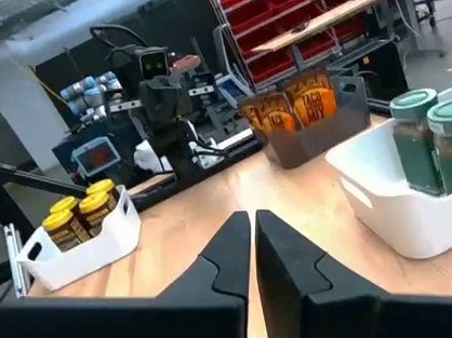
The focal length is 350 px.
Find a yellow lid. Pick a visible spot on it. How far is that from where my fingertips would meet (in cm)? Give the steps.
Where the fingertips would meet: at (249, 223), depth ≈ 10.9 cm
Yellow lid: at (57, 219), depth ≈ 56.9 cm
Ahead = object depth - fingertip depth = 56.9 - 10.9 = 46.0 cm
Right of the fingertips ≈ -26.8 cm
Down from the fingertips ≈ 7.3 cm
Distance = √(ahead² + right² + down²) = √(46.0² + (-26.8)² + 7.3²) = 53.7 cm
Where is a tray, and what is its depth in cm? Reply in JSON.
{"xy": [423, 222], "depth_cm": 29.8}
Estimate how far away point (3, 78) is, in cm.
459.4
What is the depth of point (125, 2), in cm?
443.8
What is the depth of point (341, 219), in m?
0.423
